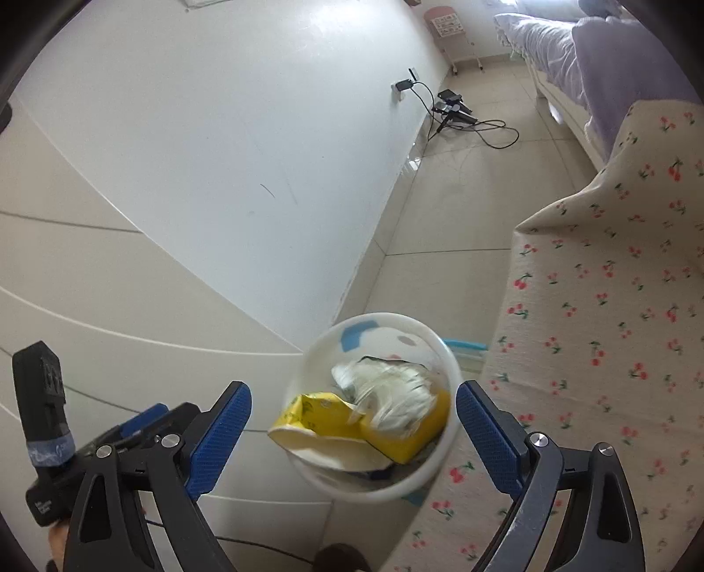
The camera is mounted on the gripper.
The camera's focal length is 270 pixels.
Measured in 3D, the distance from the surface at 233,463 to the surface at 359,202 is 0.67 meters.
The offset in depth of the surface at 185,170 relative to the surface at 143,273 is 0.11 meters.
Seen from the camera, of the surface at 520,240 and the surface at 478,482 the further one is the surface at 520,240.
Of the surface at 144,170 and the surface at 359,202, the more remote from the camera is the surface at 359,202.
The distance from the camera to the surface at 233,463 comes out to 0.31 meters.
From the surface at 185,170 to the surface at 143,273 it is 0.23 meters.
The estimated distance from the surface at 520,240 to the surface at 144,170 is 0.52 meters.
